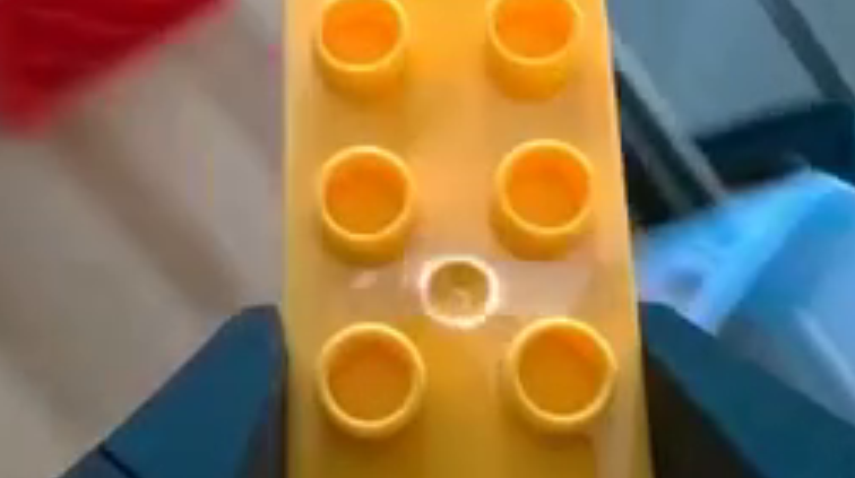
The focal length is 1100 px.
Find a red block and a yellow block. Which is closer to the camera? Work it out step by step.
Red block: at (45, 28), depth ≈ 26.2 cm
Yellow block: at (469, 476), depth ≈ 9.2 cm
Comparison: 9.2 < 26.2
Answer: yellow block
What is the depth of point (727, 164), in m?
0.416
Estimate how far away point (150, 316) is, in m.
0.281
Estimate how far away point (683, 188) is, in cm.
37.0
